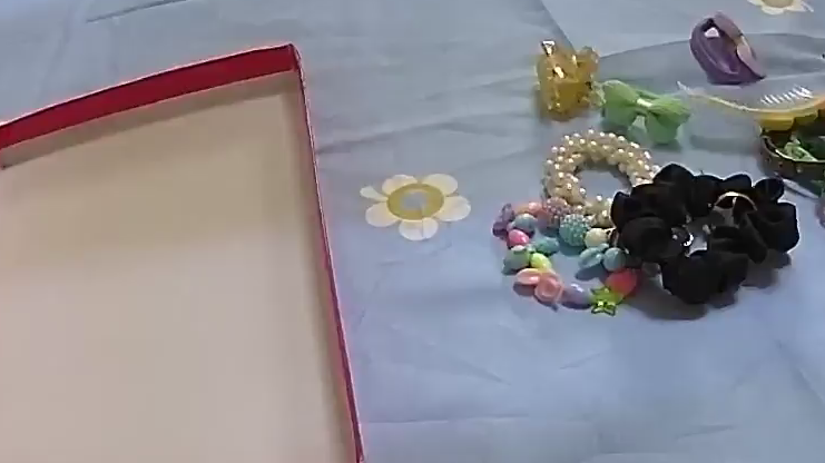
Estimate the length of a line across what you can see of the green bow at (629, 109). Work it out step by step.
Actual span ~ 4.5 cm
Opposite edges: (599, 101), (682, 125)
Apparent span = sqrt((682 - 599)**2 + (125 - 101)**2) = 86 px
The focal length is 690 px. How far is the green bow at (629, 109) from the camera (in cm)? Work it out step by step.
Depth = focal length * actual span / apparent span = 690 * 4.5 / 86 = 36.1 cm
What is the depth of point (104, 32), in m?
0.46
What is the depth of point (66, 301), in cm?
27.5
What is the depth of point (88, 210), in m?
0.32
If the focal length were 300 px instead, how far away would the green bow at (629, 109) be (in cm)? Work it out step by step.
Depth = focal length * actual span / apparent span = 300 * 4.5 / 86 = 15.7 cm
